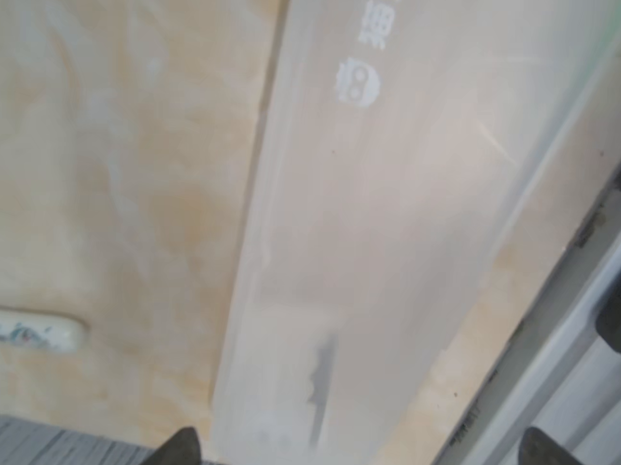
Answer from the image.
Work out how much the end effector should move sideways and vertically to point at the frosted plastic pencil case at (375, 200). (Unit: mm) Just the number. Count right and up as positive.
[10, 53]
How far must I push the gripper forward so the fingertips line up with the frosted plastic pencil case at (375, 200)? (Unit: mm) Just the number.
42
